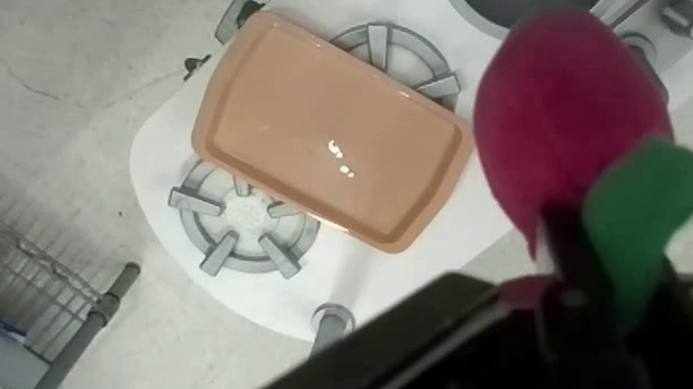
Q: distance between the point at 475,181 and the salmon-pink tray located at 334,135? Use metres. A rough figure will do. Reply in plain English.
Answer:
Roughly 0.13 m in a straight line.
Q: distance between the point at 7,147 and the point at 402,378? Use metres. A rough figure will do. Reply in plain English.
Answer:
Roughly 1.33 m in a straight line.
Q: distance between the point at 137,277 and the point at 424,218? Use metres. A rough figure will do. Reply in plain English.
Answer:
Roughly 0.77 m in a straight line.
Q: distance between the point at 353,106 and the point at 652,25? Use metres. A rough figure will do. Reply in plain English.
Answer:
Roughly 0.25 m in a straight line.
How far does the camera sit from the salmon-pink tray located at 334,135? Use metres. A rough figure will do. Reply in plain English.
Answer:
I'd say 0.72 m.
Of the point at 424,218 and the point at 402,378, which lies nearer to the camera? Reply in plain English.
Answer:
The point at 402,378.
